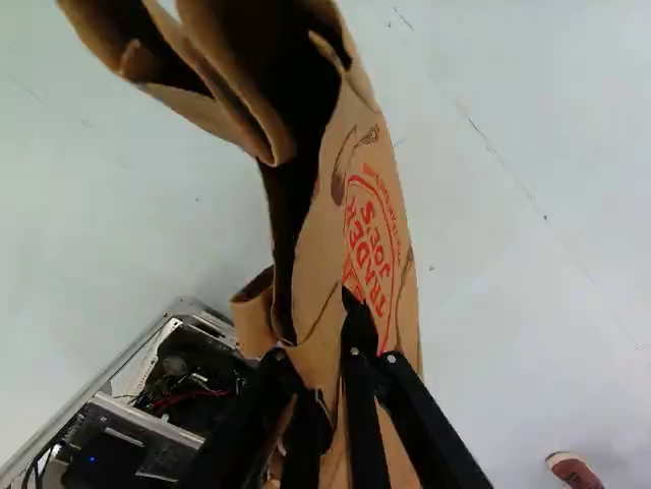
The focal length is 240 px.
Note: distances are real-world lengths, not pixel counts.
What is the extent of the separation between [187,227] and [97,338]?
0.46 m

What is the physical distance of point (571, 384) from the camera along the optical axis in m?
0.76

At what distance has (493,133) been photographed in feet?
1.65

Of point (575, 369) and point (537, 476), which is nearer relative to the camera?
point (575, 369)

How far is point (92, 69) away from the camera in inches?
17.45

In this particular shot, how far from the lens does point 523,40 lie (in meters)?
0.44

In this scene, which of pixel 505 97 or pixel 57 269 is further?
pixel 57 269

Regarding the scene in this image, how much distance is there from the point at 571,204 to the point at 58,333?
138.2 centimetres

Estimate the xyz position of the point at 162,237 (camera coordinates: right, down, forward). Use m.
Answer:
(-0.407, -0.043, 0.573)

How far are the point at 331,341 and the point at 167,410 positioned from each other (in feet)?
2.10

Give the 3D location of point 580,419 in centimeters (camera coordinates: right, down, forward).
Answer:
(86.7, 57.4, 81.8)

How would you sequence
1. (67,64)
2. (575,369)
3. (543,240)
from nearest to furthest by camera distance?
(67,64) < (543,240) < (575,369)

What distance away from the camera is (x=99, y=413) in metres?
0.33

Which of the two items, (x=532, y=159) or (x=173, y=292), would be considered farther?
(x=173, y=292)

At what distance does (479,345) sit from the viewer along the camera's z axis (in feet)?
2.27

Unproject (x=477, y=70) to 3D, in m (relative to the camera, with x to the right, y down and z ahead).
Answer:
(0.278, -0.359, 0.460)

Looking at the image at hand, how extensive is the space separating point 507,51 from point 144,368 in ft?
3.32

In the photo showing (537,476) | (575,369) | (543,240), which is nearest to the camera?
(543,240)

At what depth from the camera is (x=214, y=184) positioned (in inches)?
20.90

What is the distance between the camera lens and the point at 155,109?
473mm

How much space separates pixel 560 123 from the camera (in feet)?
1.62

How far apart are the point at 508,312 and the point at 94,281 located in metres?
1.09

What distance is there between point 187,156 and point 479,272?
2.397ft
